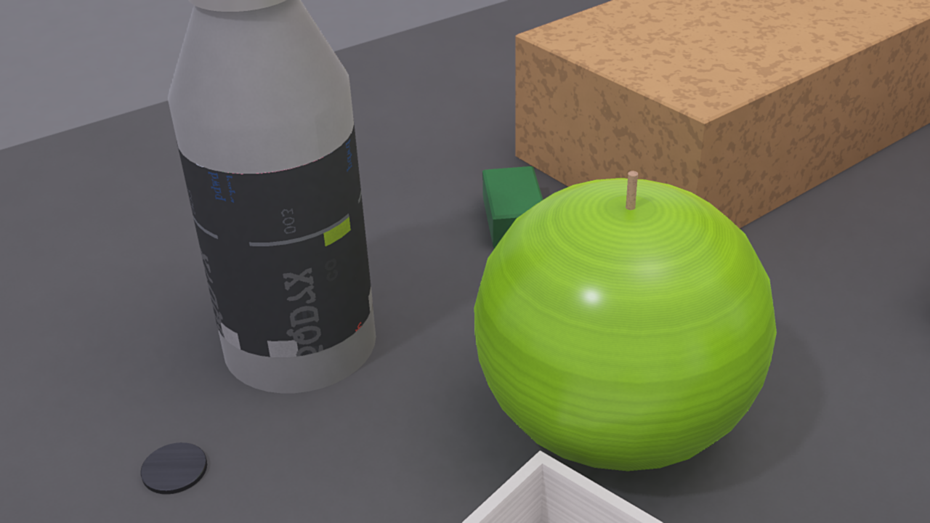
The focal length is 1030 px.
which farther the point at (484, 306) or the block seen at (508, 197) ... the block seen at (508, 197)
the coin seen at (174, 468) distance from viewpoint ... 12 inches
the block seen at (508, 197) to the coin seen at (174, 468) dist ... 6 inches
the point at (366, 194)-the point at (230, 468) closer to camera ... the point at (230, 468)
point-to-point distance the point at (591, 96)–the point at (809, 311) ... 4 inches
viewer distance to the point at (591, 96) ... 15 inches
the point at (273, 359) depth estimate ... 13 inches
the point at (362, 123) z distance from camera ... 19 inches
